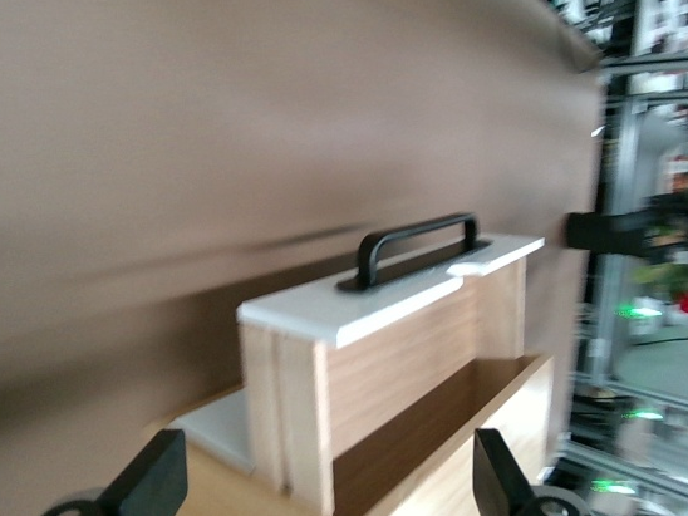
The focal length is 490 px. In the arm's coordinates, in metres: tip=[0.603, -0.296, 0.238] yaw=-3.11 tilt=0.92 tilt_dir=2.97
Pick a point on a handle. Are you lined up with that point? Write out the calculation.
Handle: pixel (373, 242)
Going straight down, the gripper lands at: (44, 298)
Gap right in the picture: about 0.153 m
Gap up in the picture: about 0.027 m
Picture right, in the arm's axes = (cos(yaw), sin(yaw)) = (cos(-3.11), sin(-3.11)) = (-1.000, -0.032)
Picture up, in the arm's axes = (-sin(yaw), cos(yaw)) = (0.032, -1.000)
Move = gap right * picture right + gap up * picture up = 0.153 * (-1.000, -0.032) + 0.027 * (0.032, -1.000) = (-0.152, -0.032) m
Goal = tip + move = (0.603, -0.296) + (-0.152, -0.032) = (0.451, -0.328) m
Length of the move = sqrt((-0.152)^2 + (-0.032)^2) = 0.155 m
Lined up (within 0.02 m)? 0.155 >= 0.02, so no
